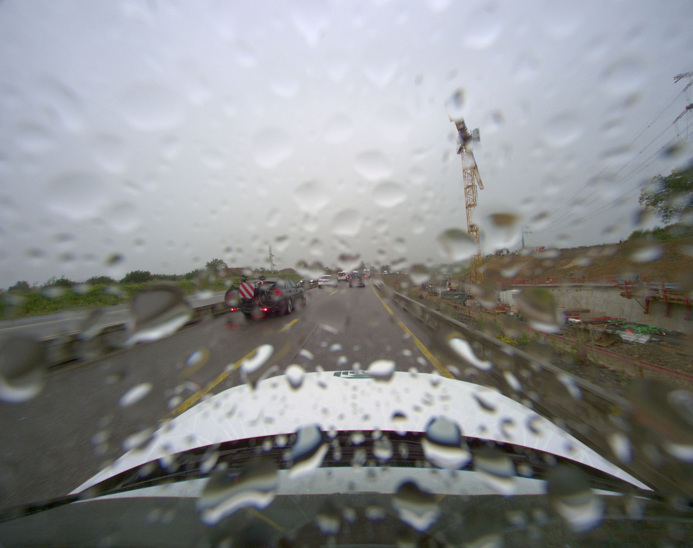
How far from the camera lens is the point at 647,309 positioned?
28947 millimetres

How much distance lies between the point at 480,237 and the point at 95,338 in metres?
55.6

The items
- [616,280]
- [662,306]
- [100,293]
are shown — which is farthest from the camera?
[616,280]

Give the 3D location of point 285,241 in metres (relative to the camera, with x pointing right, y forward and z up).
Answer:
(-2.16, 8.52, 1.01)

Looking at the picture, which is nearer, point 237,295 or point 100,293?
point 237,295

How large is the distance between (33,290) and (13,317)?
28.4 ft

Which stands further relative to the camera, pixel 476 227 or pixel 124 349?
pixel 476 227

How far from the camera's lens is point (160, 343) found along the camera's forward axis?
665 centimetres

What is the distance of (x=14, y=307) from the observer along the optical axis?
15.9m

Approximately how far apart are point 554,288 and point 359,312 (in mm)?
49687

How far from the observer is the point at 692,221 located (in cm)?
3698

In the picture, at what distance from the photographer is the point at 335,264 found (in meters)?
27.5

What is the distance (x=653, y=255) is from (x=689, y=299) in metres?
18.6

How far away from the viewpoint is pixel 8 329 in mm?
9097

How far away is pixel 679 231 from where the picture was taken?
1485 inches

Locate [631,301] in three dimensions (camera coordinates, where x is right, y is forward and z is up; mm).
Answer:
(33761, 31220, -3478)

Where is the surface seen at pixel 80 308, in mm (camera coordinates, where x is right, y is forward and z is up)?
(-18425, 17619, -2402)

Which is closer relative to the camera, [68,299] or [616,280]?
[68,299]

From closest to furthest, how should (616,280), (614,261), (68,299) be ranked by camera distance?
(68,299), (616,280), (614,261)

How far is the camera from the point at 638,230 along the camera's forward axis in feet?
234

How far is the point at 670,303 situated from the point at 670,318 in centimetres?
160

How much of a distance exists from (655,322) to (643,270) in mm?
10508

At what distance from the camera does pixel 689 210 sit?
41366mm
